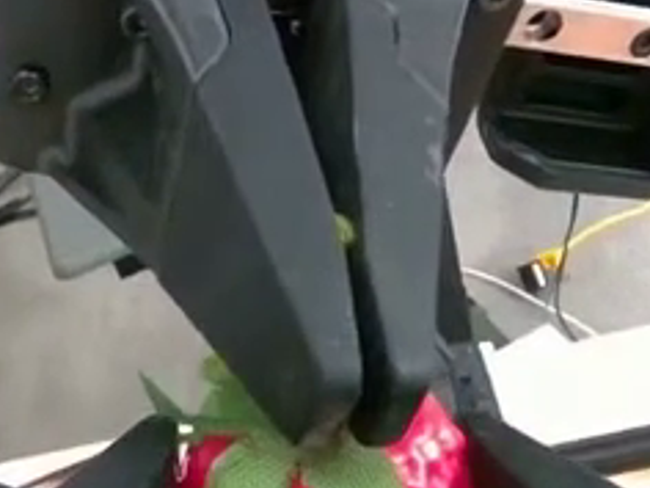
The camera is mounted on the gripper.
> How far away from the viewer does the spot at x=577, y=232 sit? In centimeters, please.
Maybe 222.8 cm.
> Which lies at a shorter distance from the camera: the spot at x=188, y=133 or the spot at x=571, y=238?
The spot at x=188, y=133 is the nearer one.
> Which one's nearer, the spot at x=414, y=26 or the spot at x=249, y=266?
The spot at x=249, y=266 is closer to the camera.
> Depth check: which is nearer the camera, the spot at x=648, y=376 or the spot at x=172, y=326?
The closer one is the spot at x=648, y=376.
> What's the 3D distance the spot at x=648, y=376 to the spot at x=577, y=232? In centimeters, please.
Looks like 161.1 cm.
